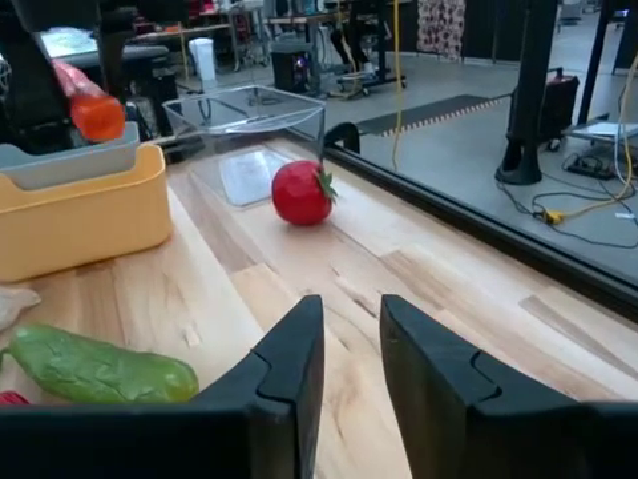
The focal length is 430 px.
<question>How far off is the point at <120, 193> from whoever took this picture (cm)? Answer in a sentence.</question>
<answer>The depth of the point at <120, 193> is 40.9 centimetres.</answer>
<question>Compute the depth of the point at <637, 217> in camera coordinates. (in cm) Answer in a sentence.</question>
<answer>The point at <637, 217> lies at roughly 216.9 centimetres from the camera.</answer>
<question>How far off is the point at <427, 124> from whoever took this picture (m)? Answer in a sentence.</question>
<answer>From the viewpoint of this photo, the point at <427, 124> is 3.888 metres away.</answer>
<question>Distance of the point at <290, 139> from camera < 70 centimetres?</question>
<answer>Yes.</answer>
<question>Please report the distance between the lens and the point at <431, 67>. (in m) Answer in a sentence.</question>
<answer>Relative to the camera, the point at <431, 67> sits at a depth of 6.075 metres.</answer>
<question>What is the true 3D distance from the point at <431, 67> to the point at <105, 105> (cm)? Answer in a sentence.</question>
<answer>distance from the point at <431, 67> to the point at <105, 105> is roughly 640.8 centimetres</answer>
